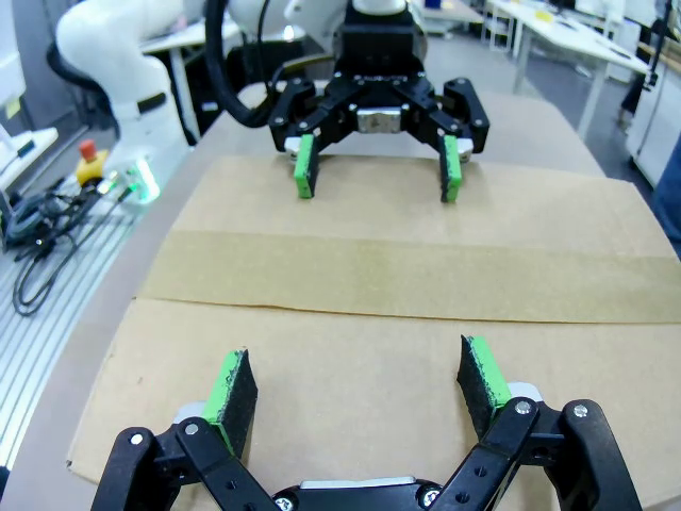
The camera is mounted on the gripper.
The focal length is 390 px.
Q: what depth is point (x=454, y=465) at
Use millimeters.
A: The depth is 120 millimeters.
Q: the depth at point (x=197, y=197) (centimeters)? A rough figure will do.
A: Looks like 25 centimeters.
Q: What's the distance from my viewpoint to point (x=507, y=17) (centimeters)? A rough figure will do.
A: Around 349 centimeters.
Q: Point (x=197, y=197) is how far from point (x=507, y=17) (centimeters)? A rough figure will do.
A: approx 472 centimeters
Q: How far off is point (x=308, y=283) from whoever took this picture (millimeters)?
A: Somewhere near 193 millimeters.
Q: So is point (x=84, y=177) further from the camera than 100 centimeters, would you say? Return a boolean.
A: false
